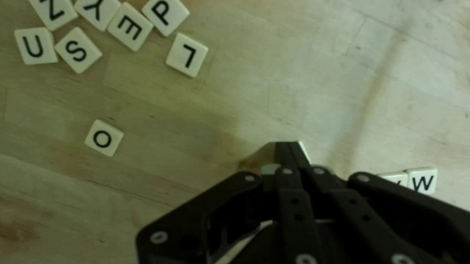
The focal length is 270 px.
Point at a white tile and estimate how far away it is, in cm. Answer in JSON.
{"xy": [188, 51], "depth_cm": 15.1}
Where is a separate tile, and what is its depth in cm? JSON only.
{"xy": [165, 12], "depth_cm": 14.4}
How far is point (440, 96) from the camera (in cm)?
16.4
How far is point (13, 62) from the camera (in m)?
0.16
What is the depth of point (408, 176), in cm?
18.0
